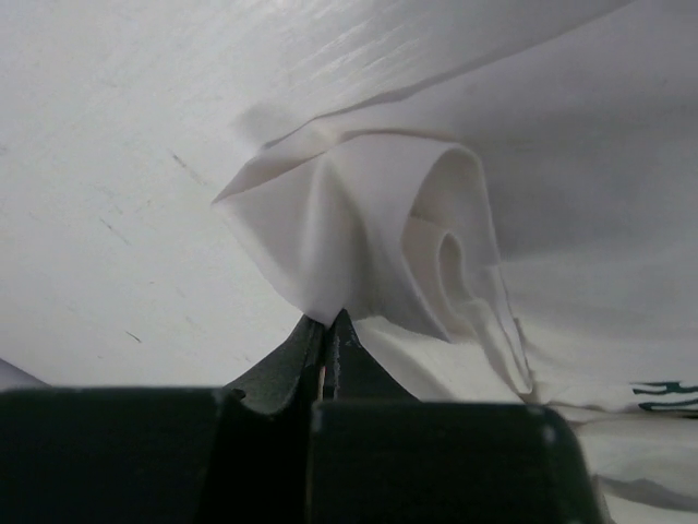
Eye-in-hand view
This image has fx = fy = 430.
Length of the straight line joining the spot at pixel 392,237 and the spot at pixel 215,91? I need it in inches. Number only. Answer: 2.6
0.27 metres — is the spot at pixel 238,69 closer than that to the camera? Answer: yes
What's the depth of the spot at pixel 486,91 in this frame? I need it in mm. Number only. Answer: 101
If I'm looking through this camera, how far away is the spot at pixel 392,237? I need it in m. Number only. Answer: 0.124
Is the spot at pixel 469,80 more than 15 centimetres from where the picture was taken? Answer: no
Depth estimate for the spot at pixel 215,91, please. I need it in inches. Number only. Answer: 4.8
